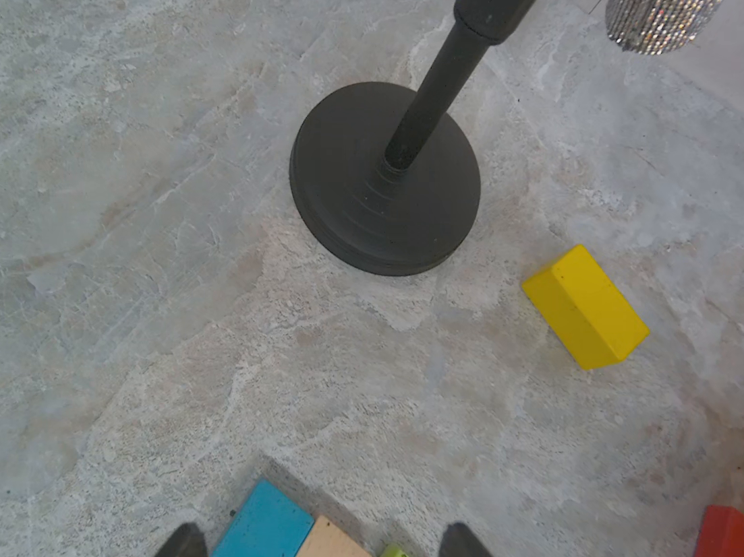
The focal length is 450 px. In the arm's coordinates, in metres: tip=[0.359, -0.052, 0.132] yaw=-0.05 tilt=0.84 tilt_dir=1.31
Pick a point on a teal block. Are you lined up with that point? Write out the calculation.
Teal block: at (268, 530)
Spot straight below the gripper: (269, 495)
Offset right in the image ~ 0.001 m
Offset up in the image ~ -0.013 m
Image right, in the arm's axes = (cos(yaw), sin(yaw)) = (cos(-0.05), sin(-0.05)) = (0.999, -0.050)
Image up, in the arm's axes = (-sin(yaw), cos(yaw)) = (0.050, 0.999)
Move = offset right * image right + offset up * image up = 0.001 * (0.999, -0.050) + (-0.013) * (0.050, 0.999) = (0.000, -0.013) m
Target = tip + move = (0.359, -0.052) + (0.000, -0.013) = (0.359, -0.065) m
Distance to move = sqrt(0.000**2 + (-0.013)**2) = 0.013 m
Lined up (within 0.02 m)? 0.013 < 0.02, so yes
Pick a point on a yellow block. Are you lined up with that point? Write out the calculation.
Yellow block: at (574, 294)
Spot straight below the gripper: (269, 495)
Offset right in the image ~ 0.153 m
Offset up in the image ~ 0.088 m
Image right, in the arm's axes = (cos(yaw), sin(yaw)) = (cos(-0.05), sin(-0.05)) = (0.999, -0.050)
Image up, in the arm's axes = (-sin(yaw), cos(yaw)) = (0.050, 0.999)
Move = offset right * image right + offset up * image up = 0.153 * (0.999, -0.050) + 0.088 * (0.050, 0.999) = (0.157, 0.080) m
Target = tip + move = (0.359, -0.052) + (0.157, 0.080) = (0.516, 0.028) m
Distance to move = sqrt(0.157**2 + 0.080**2) = 0.176 m
Lined up (within 0.02 m)? 0.176 >= 0.02, so no
